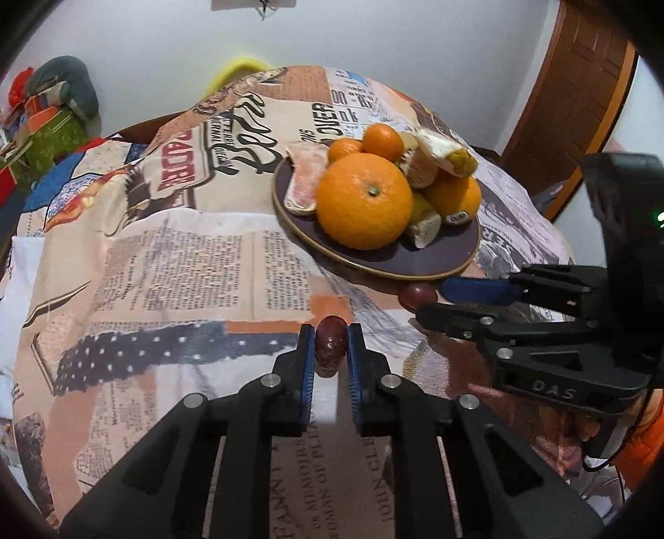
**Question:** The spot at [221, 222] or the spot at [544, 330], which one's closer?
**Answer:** spot at [544, 330]

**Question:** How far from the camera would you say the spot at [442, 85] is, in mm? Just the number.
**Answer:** 1284

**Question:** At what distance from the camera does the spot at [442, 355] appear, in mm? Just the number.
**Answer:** 143

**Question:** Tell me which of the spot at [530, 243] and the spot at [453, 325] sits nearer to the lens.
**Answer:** spot at [453, 325]

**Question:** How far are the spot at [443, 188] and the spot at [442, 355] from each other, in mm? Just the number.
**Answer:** 131

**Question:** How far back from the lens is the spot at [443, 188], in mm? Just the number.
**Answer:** 189

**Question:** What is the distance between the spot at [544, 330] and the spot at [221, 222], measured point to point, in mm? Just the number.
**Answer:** 212

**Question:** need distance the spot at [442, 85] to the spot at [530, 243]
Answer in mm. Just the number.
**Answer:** 1675

